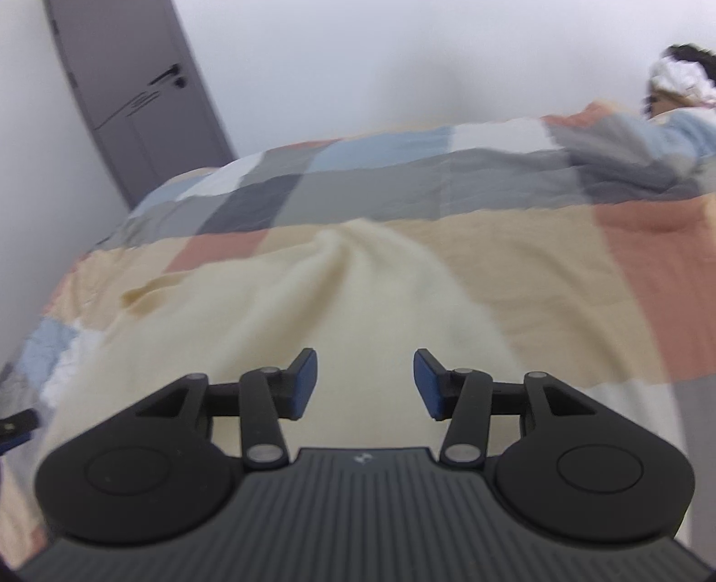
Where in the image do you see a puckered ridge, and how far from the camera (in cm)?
(346,249), 32.8 cm

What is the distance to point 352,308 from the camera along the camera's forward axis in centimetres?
29.5

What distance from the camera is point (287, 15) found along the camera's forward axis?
2.917 ft

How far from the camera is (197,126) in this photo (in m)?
1.300

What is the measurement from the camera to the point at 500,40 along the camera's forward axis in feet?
2.590

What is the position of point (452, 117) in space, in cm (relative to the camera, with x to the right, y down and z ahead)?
(32.3, -59.7, 103.9)

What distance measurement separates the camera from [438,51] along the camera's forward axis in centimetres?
88.5

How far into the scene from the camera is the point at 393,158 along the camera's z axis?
1.855ft

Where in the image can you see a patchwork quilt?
[542, 276]

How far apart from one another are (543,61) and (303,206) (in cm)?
93.5

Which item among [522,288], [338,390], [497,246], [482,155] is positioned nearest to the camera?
[338,390]

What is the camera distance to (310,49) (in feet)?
3.217

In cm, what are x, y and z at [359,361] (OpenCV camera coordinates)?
(0.1, 5.5, 26.1)

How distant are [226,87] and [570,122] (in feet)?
4.124

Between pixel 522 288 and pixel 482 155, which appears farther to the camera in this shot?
pixel 482 155

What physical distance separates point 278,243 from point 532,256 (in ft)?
1.081

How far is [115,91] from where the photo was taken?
3.962ft

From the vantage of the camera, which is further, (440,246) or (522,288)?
(440,246)

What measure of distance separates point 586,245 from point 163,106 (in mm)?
1708
